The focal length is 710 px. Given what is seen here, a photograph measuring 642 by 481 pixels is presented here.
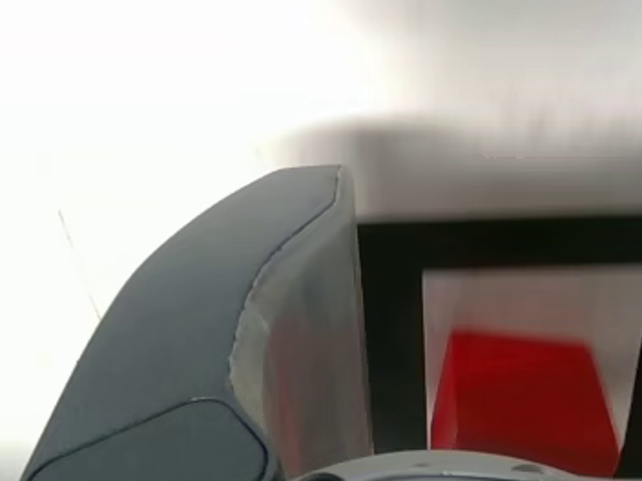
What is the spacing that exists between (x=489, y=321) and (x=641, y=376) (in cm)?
4.9

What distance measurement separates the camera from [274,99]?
0.171 meters

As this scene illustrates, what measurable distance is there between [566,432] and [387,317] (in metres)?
0.057

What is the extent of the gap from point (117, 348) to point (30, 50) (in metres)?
0.114

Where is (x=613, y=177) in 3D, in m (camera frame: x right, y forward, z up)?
(0.072, 0.173, 0.015)

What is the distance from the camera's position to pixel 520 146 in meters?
0.171

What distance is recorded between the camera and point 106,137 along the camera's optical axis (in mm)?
182

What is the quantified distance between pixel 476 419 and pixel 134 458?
120mm

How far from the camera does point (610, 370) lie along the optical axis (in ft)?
0.672

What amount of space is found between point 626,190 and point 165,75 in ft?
0.382

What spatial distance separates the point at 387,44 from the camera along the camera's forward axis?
161 mm

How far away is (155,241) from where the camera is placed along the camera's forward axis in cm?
19.8

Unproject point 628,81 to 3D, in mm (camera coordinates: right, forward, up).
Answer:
(70, 159, 36)

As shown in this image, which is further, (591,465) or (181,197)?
(181,197)

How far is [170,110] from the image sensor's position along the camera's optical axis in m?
0.176

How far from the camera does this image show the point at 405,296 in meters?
0.199

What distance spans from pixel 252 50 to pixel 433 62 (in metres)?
0.042

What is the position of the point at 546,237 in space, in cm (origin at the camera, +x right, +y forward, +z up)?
(5.9, 18.4, 0.1)

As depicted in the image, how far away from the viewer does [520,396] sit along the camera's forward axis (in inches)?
7.16
